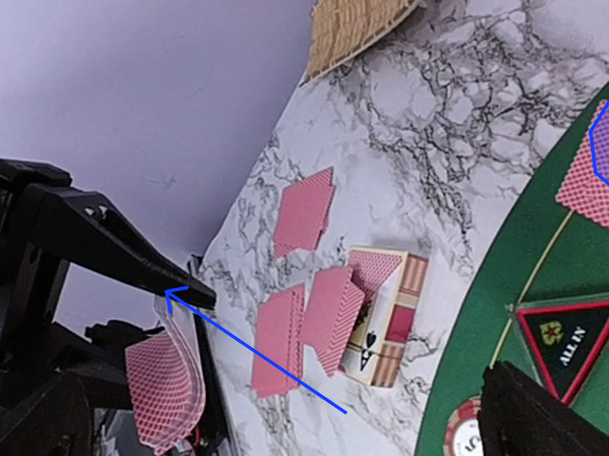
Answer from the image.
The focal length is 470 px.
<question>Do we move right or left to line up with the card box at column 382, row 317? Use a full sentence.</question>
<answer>The card box at column 382, row 317 is positioned to the gripper's right.</answer>
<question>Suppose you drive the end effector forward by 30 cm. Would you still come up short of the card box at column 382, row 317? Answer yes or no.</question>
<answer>no</answer>
